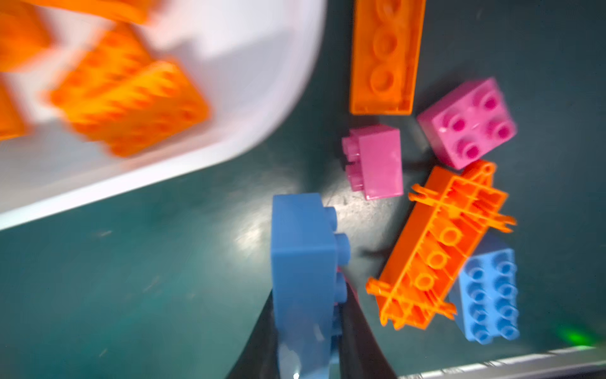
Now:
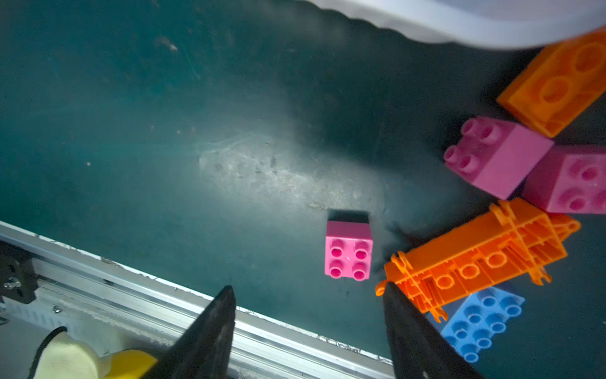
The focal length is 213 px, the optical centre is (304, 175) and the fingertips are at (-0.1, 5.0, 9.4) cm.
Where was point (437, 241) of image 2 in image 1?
[397, 246]
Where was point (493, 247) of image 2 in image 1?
[438, 228]
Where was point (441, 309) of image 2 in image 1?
[445, 305]
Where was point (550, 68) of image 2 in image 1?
[366, 65]
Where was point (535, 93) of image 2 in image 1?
[371, 89]
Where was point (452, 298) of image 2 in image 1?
[444, 290]
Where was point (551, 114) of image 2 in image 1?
[400, 92]
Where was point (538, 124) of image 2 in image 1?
[390, 111]
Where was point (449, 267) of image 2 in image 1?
[418, 267]
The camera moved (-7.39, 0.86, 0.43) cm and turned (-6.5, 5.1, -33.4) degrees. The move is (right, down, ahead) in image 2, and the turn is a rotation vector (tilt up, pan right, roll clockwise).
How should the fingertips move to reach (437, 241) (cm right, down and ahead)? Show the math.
Same point in image 1: (397, 246)
Lens distortion: small
With the camera's turn undone = (397, 246) rotated by (6.5, -5.1, 33.4) degrees = (329, 251)
Parallax in x = 329 - 437 = -108 px
Pixels from centre = 329 - 304 = 25 px
Depth = (focal length * move right - pixels from centre * move ahead) / parallax = (213 * (-7.39) - 25 * 0.43) / (-108) = (-1574.07 - 10.75) / (-108) = -1584.82 / (-108) = 14.7 cm
Right of the camera: about 9.2 cm
Down from the camera: about 4.3 cm
From the fingertips = (right, down, depth) - fingertips = (9.2, 4.3, 14.7) - (-0.1, 5.0, 9.4) = (9.3, -0.7, 5.3) cm
Between the fingers? no
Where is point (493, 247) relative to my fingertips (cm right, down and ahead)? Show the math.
Same point in image 1: (438, 228)
Lens distortion: small
With the camera's turn undone = (438, 228) rotated by (6.5, -5.1, 33.4) degrees = (370, 257)
Parallax in x = 370 - 493 = -123 px
Pixels from centre = 370 - 304 = 66 px
Depth = (focal length * move right - pixels from centre * move ahead) / parallax = (213 * (-7.39) - 66 * 0.43) / (-123) = (-1574.07 - 28.38) / (-123) = -1602.45 / (-123) = 13.0 cm
Right of the camera: about 11.6 cm
Down from the camera: about 4.2 cm
From the fingertips = (right, down, depth) - fingertips = (11.6, 4.2, 13.0) - (-0.1, 5.0, 9.4) = (11.7, -0.8, 3.6) cm
Between the fingers? no
